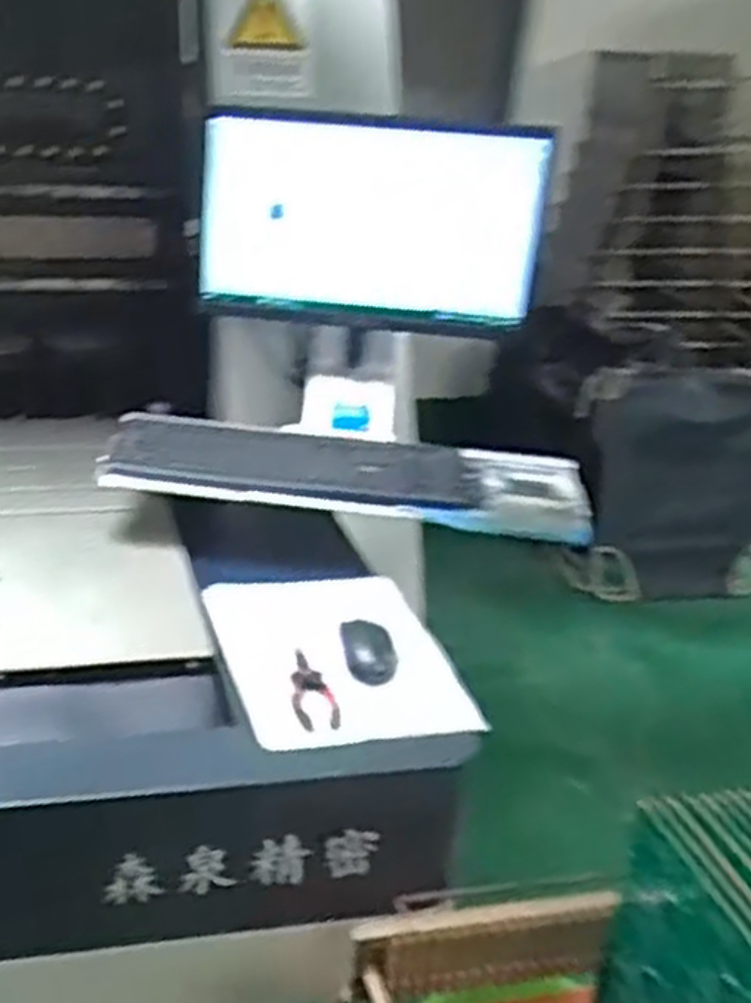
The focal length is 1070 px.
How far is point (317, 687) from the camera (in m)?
1.09
